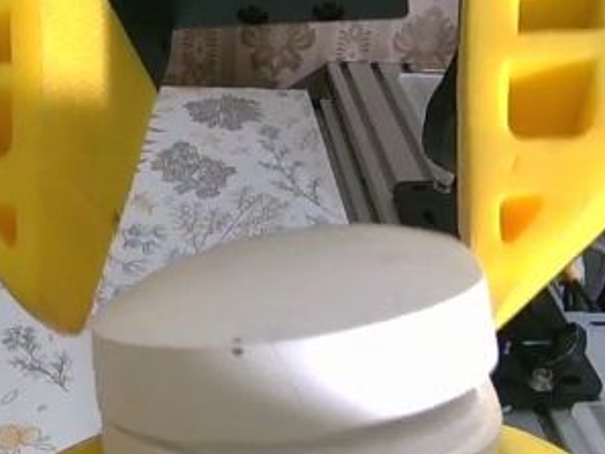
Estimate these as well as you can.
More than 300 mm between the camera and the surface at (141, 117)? No
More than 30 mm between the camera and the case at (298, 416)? Yes
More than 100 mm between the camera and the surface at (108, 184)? Yes
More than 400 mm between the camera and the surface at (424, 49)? Yes
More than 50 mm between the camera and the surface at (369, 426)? Yes
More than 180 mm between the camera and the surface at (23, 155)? No
